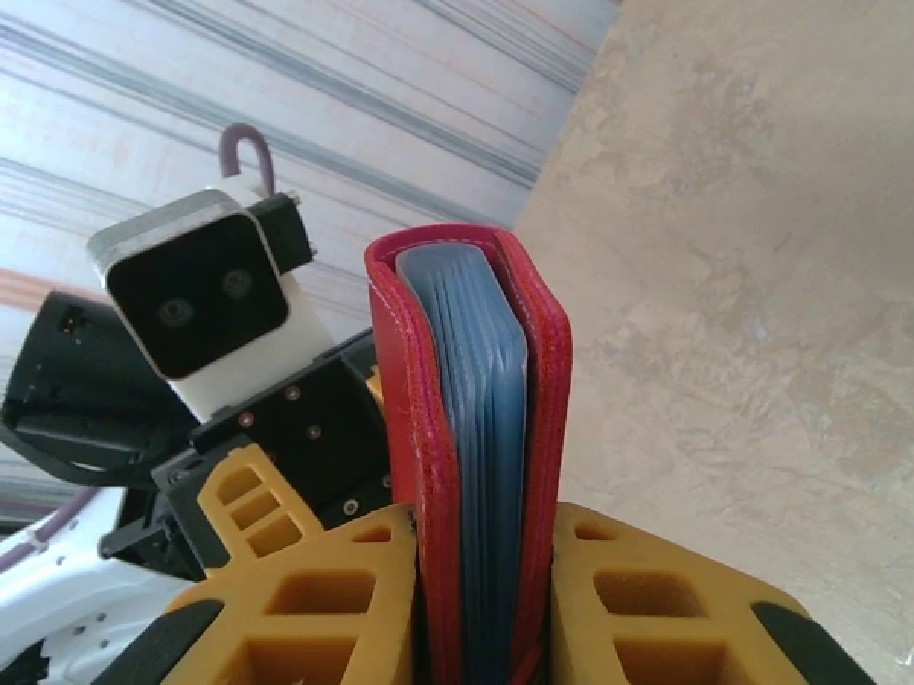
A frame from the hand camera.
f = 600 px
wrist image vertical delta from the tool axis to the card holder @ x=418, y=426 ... Up 3 cm
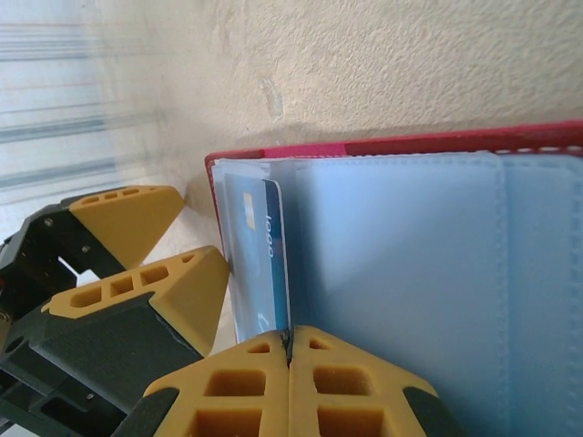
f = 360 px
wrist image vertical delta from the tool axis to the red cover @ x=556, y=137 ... Up 6 cm
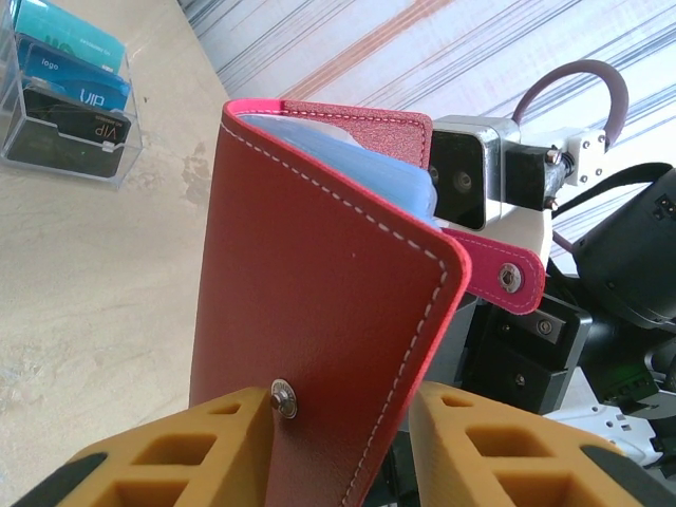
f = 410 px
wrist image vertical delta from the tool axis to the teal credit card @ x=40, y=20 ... Up 9 cm
